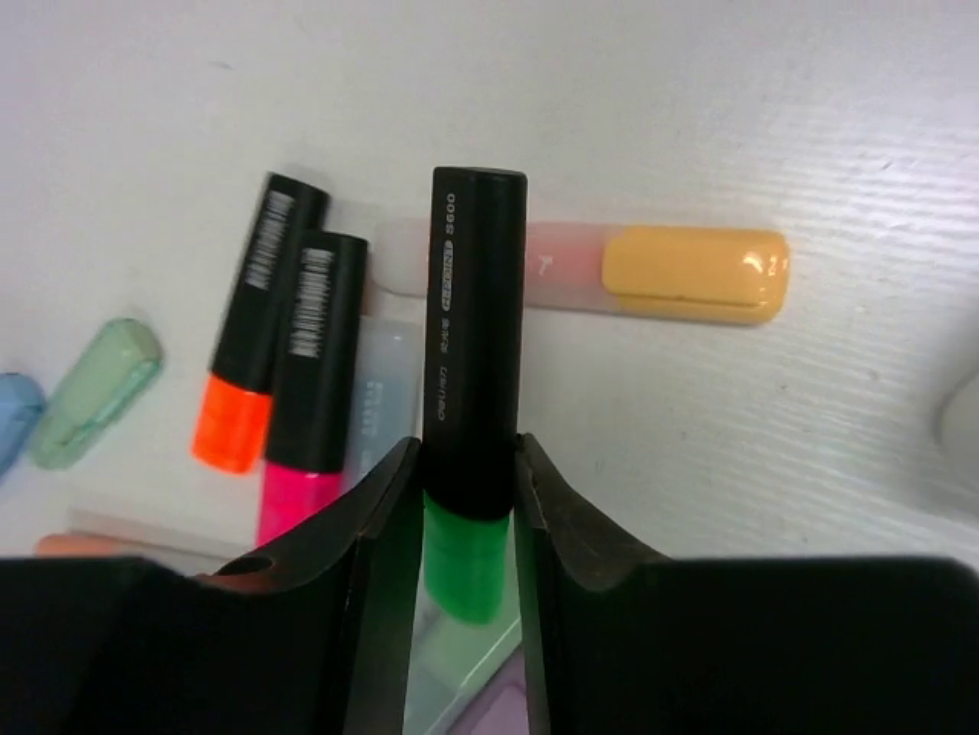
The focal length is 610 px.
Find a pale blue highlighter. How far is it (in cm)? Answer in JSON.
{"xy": [22, 398], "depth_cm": 25.8}
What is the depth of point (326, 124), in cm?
20.5
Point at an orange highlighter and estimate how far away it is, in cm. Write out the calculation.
Location: (233, 424)
Edge pixels: (219, 469), (297, 181)
Span in the image = sqrt((297 - 219)**2 + (469 - 181)**2) = 298 px
Actual span ~ 10.5 cm
Distance from the camera = focal length * actual span / span in the image = 610 * 10.5 / 298 = 21.5 cm
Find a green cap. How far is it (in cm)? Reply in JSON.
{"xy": [464, 550], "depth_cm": 13.4}
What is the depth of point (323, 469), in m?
0.185
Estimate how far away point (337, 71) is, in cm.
20.3
